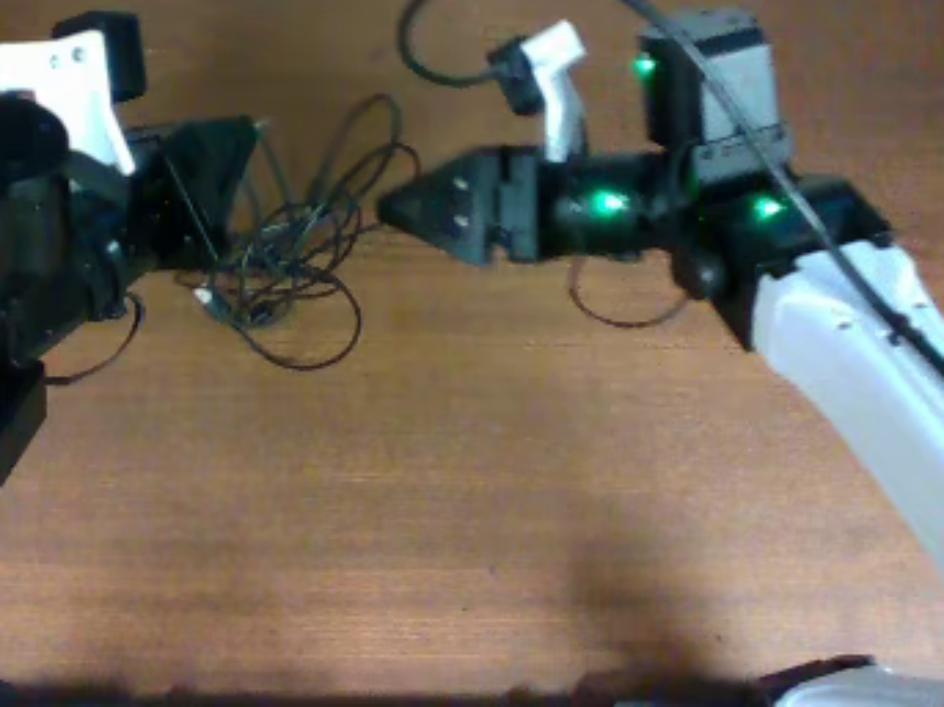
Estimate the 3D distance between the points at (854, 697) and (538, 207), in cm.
28.8
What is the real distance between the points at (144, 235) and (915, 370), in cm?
33.8
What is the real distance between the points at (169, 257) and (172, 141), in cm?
6.4
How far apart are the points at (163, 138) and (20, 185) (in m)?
0.111
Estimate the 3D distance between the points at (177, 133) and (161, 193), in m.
0.030
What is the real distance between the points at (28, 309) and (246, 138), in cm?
18.3
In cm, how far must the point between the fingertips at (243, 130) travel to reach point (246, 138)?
0.8
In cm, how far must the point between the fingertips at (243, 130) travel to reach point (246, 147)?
1.2
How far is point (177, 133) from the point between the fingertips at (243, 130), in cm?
9.9
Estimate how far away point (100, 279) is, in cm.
57.6
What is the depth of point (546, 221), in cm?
68.3
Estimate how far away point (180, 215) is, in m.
0.598
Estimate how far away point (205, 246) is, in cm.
59.8
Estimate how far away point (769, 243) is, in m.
0.570
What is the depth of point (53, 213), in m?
0.513
